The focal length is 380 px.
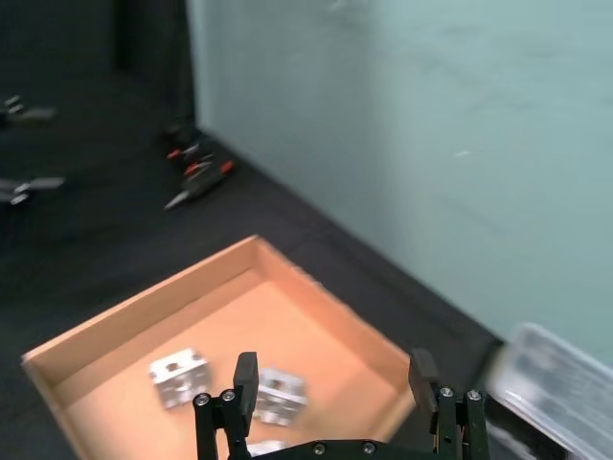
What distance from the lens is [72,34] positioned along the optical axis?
716 mm

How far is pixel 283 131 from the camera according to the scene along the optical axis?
892mm

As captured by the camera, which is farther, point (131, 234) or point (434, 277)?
point (434, 277)

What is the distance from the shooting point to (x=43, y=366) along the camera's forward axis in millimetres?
253

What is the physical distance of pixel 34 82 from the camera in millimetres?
635

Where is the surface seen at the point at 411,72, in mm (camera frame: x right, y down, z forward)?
(173, -259, 615)

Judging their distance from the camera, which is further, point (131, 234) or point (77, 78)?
point (77, 78)

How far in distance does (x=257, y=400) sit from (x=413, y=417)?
12.7cm

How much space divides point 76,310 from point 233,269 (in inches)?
5.42

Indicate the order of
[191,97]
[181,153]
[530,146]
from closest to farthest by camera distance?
[181,153] → [530,146] → [191,97]

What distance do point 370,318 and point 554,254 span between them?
0.367 m

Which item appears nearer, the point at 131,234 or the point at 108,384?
the point at 108,384

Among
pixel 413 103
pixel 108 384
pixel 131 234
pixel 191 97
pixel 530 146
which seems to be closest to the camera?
pixel 108 384

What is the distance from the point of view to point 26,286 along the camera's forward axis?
0.329 metres

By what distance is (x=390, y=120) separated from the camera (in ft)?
2.216

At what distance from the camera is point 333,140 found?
2.590 ft

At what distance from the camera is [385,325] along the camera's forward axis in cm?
36.4

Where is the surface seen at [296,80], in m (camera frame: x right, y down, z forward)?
(-0.020, -0.321, 0.802)

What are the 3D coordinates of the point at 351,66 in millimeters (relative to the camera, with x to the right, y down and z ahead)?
(84, -303, 693)

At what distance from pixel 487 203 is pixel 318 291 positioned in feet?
1.322

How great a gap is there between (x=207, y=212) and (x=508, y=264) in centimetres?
48.6

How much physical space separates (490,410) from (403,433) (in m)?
0.069

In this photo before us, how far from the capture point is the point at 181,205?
45.1cm
